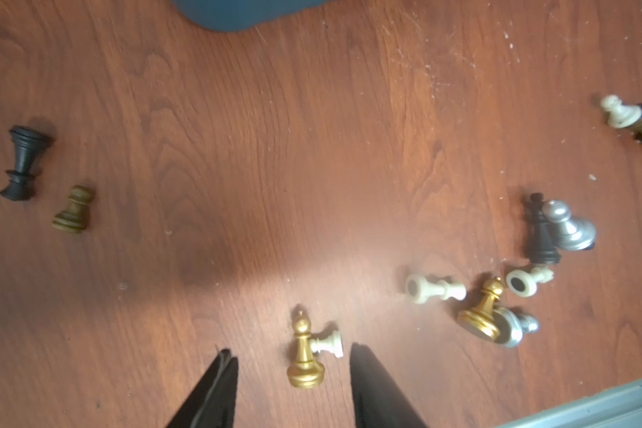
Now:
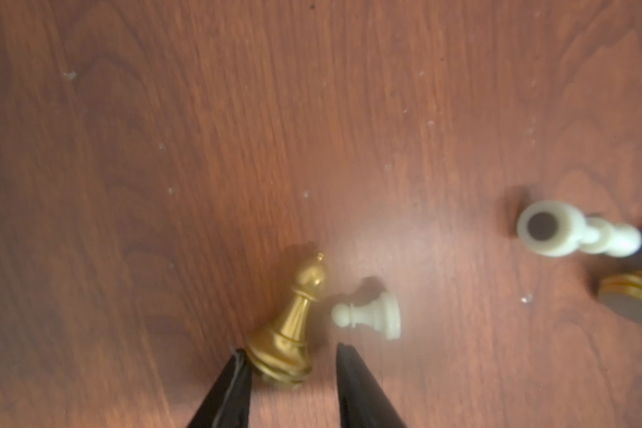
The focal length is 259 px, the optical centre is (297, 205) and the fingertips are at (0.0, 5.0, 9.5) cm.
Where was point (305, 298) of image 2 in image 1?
[303, 338]
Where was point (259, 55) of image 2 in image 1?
[260, 214]
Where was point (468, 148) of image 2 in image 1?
[371, 248]
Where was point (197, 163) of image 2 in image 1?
[230, 269]
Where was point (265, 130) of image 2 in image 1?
[265, 249]
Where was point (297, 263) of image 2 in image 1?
[286, 317]
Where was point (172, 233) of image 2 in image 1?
[218, 307]
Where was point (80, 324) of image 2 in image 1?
[167, 363]
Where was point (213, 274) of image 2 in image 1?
[240, 327]
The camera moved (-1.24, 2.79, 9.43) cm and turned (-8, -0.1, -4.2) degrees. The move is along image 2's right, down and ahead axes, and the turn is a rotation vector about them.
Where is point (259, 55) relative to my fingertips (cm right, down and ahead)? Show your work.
In image 1: (260, 214)
Lens distortion: small, but non-square pixels can throw off triangulation
Estimated depth ≈ 9.2 cm
Right of the camera ≈ -1.4 cm
Down from the camera ≈ -5.0 cm
From the fingertips = (right, down, depth) - fingertips = (-1.4, -5.0, 9.2) - (0.0, 5.0, 9.5) = (-1.4, -10.0, -0.3) cm
Would the fingertips close on that exact spot? no
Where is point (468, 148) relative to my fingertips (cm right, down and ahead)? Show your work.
In image 1: (371, 248)
Lens distortion: small
With the camera's turn undone = (371, 248) rotated by (8, 0.1, 4.2) degrees = (368, 217)
Disparity in x = 368 - 468 = -100 px
Pixels from centre = 368 - 297 = 71 px
Depth = (focal length · move right - pixels from centre · move ahead) / disparity = (259 · (-1.24) - 71 · 9.43) / (-100) = (-321.16 - 669.53) / (-100) = -990.69 / (-100) = 9.9 cm
Right of the camera = (x - centre x) · depth / focal length = (468 - 297) · 9.9 / 259 = 6.5 cm
Down from the camera = (y - centre y) · depth / focal length = (148 - 205) · 9.9 / 259 = -2.2 cm
From the fingertips = (right, down, depth) - fingertips = (6.5, -2.2, 9.9) - (0.0, 5.0, 9.5) = (6.5, -7.2, 0.4) cm
Would the fingertips close on that exact spot? no
